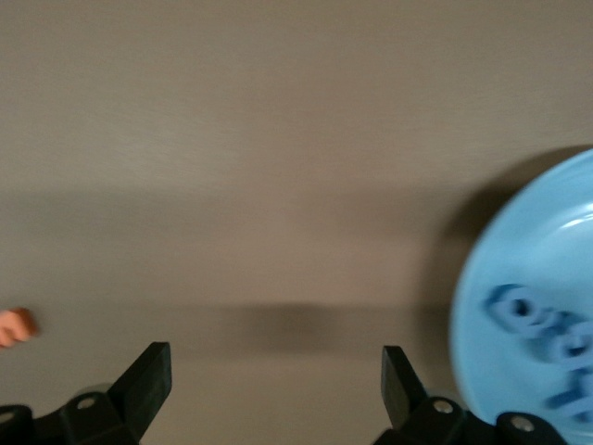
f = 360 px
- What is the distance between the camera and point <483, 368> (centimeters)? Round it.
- 21cm
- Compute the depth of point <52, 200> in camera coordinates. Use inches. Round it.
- 9in
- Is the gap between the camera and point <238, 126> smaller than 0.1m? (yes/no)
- no
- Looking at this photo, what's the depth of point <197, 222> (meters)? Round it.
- 0.22m
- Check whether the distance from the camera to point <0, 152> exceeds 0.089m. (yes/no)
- yes
